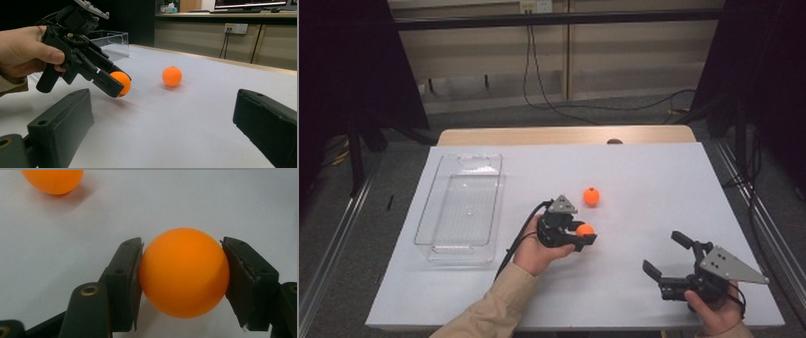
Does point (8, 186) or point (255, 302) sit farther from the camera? It's point (8, 186).
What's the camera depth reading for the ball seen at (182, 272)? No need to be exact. Looks like 70 millimetres.
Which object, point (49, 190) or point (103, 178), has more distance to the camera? Point (103, 178) lies farther out.
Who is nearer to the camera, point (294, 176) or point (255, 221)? That's point (255, 221).
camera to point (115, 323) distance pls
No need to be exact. Its depth is about 73 millimetres.
